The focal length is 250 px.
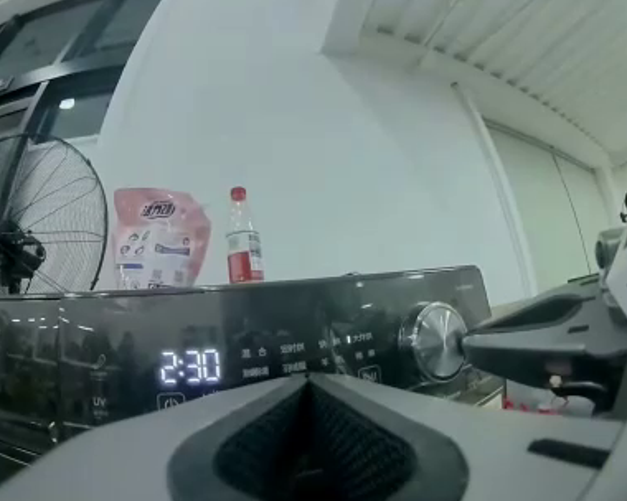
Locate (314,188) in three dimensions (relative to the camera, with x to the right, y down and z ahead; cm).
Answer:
(0.5, -27.3, 107.4)

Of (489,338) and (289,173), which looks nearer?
(489,338)

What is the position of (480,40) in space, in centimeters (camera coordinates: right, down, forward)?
(135.1, -165.4, 140.1)

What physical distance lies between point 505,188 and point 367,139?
3.451ft

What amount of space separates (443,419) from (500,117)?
2.879 m

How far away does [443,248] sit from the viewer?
3.891 feet

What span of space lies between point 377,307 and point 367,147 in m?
1.193

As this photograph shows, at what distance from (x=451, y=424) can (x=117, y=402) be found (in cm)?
17.4

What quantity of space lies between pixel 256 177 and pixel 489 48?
7.314 ft

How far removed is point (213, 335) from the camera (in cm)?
14.3

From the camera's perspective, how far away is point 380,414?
7.4cm

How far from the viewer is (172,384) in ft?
0.417

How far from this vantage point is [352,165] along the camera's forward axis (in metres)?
1.156

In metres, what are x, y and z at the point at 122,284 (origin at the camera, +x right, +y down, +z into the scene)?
(-0.348, 0.064, 0.384)

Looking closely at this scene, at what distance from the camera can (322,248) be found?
1023 mm

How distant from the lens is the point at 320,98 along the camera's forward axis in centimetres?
121.3

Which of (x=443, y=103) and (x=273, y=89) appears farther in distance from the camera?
(x=443, y=103)

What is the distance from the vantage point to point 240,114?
1.069m

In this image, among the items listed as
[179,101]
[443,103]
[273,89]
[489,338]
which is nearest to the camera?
[489,338]

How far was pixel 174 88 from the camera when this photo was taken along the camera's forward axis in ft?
3.335

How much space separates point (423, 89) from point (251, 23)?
1249 millimetres

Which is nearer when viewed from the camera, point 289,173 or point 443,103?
point 289,173

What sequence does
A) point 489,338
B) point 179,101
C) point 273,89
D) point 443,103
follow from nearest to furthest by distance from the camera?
1. point 489,338
2. point 179,101
3. point 273,89
4. point 443,103
